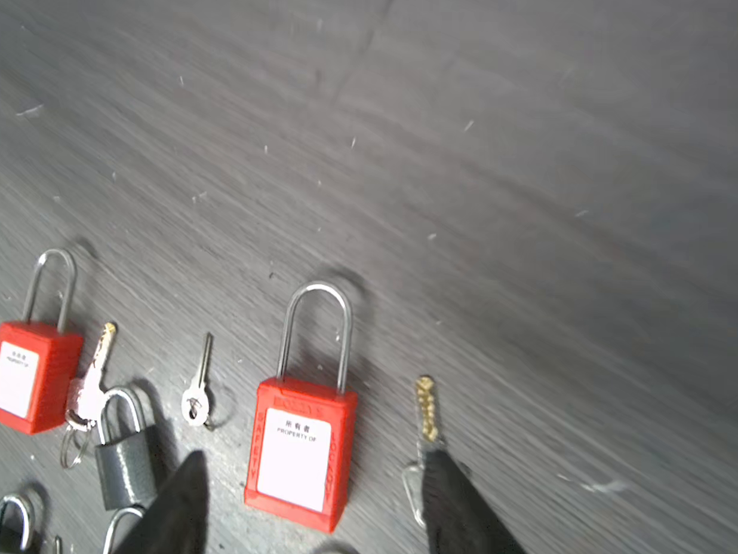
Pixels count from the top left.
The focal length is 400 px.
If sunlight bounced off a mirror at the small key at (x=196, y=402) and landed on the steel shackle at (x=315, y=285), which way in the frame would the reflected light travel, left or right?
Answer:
right
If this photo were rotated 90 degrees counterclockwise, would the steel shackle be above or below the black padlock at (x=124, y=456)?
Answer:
above
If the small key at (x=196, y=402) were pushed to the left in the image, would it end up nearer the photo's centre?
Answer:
no
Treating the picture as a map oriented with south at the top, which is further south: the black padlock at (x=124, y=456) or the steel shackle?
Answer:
the steel shackle
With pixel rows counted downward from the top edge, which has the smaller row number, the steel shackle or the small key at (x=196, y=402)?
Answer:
the steel shackle
